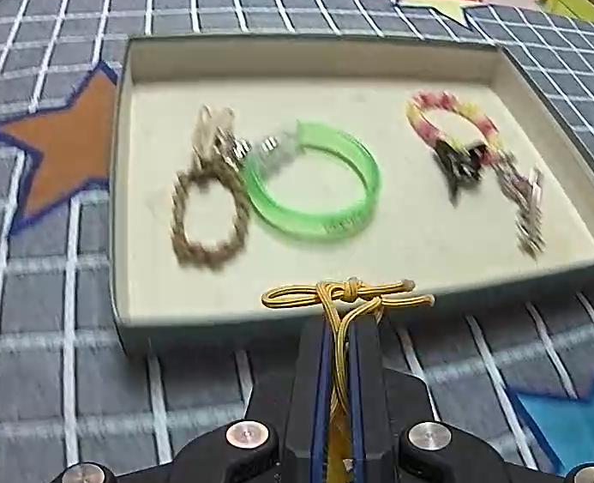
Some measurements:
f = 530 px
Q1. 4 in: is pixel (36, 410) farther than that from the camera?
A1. yes

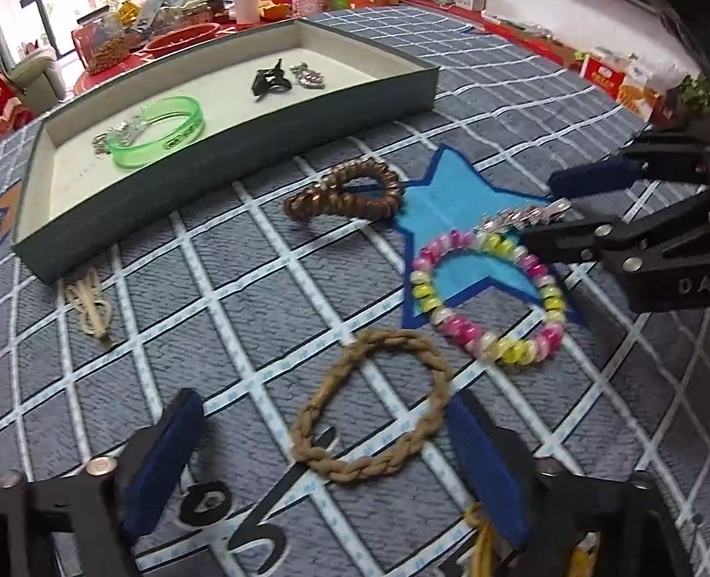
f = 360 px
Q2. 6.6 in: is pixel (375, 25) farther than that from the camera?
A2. yes

